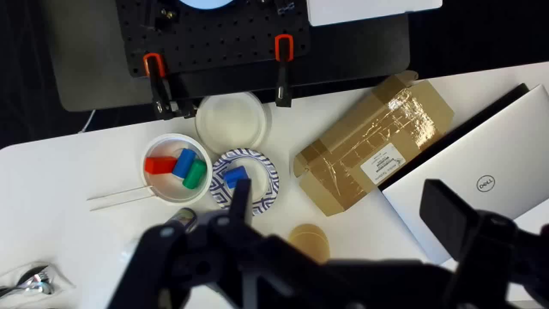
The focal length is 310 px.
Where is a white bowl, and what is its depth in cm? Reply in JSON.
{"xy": [166, 146], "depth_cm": 69.4}
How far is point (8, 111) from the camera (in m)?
1.567
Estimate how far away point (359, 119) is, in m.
0.621
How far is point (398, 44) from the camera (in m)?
0.523
